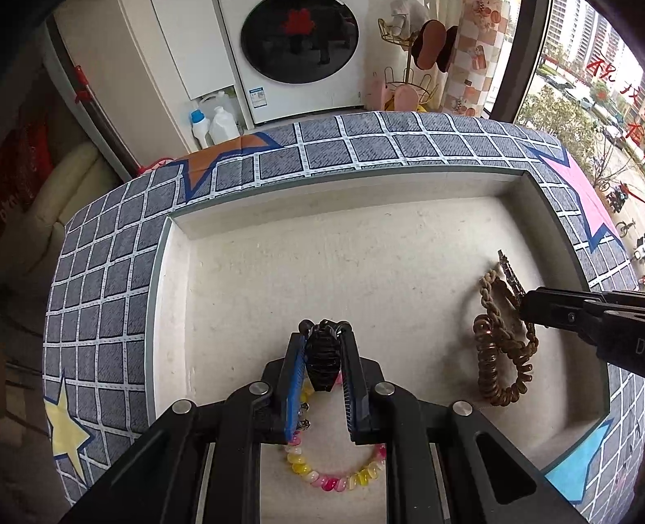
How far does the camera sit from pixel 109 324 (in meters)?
0.159

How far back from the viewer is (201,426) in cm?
6.0

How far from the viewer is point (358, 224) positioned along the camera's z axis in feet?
0.575

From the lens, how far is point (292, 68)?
886mm

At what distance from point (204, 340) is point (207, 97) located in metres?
1.285

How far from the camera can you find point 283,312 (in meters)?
0.151

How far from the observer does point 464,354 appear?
0.417 feet

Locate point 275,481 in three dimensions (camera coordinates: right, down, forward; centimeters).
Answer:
(-2.7, 12.6, 10.3)

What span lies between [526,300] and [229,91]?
4.403ft

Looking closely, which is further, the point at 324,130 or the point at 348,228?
the point at 324,130

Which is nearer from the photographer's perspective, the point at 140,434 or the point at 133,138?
the point at 140,434

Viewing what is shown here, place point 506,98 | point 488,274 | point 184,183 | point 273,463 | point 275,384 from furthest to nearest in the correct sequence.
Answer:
point 506,98
point 184,183
point 488,274
point 273,463
point 275,384

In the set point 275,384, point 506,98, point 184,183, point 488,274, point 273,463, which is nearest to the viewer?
point 275,384

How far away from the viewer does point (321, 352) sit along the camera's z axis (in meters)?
0.115

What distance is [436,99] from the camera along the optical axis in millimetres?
980

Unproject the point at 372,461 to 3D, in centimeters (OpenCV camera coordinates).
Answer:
(2.7, 10.6, 10.3)

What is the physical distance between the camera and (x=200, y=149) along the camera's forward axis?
3.312 feet

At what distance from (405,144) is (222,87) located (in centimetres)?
115.9

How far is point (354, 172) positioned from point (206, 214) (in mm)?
105

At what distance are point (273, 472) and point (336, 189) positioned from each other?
7.16 inches

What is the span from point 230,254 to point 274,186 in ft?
0.188

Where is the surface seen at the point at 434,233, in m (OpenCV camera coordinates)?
(0.079, -0.021, 0.168)

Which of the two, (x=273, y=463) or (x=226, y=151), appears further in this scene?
(x=226, y=151)
